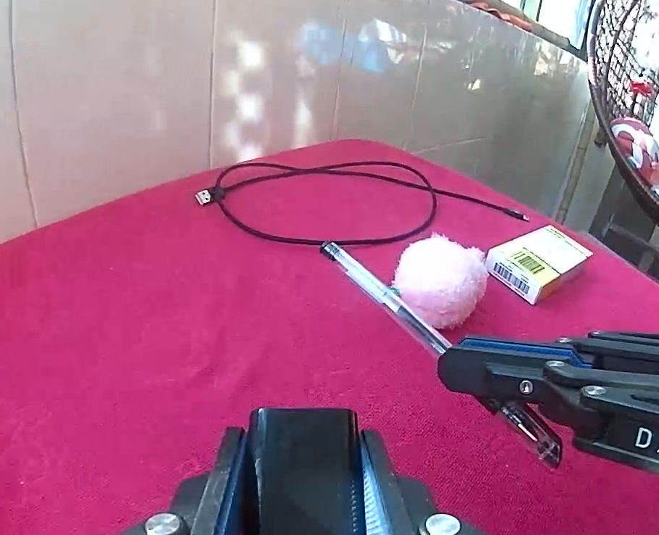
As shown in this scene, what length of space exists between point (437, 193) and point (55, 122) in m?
0.397

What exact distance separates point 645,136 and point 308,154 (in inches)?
37.05

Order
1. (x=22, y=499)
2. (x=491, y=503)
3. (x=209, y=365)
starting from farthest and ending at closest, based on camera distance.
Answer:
(x=209, y=365), (x=491, y=503), (x=22, y=499)

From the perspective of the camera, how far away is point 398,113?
70.4 centimetres

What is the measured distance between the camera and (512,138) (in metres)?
1.173

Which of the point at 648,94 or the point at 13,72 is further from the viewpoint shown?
the point at 648,94

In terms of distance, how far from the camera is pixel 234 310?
287 mm

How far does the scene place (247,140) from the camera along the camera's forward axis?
497 mm

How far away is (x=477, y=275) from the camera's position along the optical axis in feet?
0.969

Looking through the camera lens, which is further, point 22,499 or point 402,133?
point 402,133

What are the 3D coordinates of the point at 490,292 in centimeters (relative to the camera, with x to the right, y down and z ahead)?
(13.1, 1.8, 34.7)

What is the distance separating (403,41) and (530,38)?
62.2 cm

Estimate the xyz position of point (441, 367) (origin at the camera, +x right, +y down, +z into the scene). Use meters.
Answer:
(0.046, 0.040, 0.174)

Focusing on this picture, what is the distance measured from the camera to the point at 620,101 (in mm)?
1181

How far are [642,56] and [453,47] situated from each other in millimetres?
907

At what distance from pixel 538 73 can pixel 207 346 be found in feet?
4.227

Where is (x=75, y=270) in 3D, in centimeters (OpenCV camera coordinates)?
(-19.1, -0.2, 30.0)

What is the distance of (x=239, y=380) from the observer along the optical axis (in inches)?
9.41

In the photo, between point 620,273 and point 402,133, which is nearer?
point 620,273

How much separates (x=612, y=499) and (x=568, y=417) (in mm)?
144

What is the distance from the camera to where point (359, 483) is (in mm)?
102

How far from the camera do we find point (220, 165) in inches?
19.05

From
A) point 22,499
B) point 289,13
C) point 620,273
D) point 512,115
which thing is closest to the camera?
point 22,499
